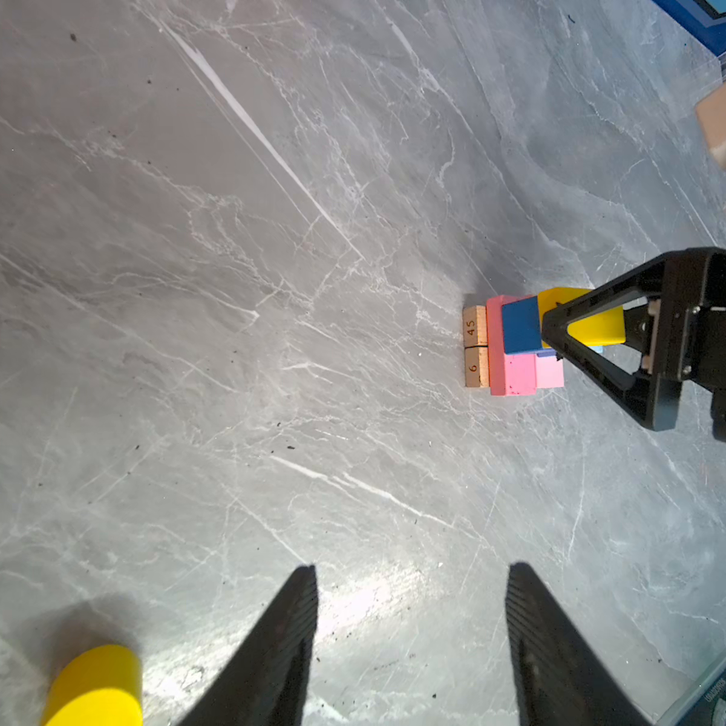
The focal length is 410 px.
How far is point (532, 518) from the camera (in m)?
0.300
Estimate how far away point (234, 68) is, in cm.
20.7
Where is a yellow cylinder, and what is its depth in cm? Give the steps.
Pixel: (96, 685)
Endpoints: (51, 685), (141, 685)
Size in pixels = 141 - 51 = 90 px
Physical size ≈ 3.1 cm
Distance = focal length * physical size / size in pixels = 410 * 3.1 / 90 = 14.1 cm
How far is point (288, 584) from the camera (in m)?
0.085
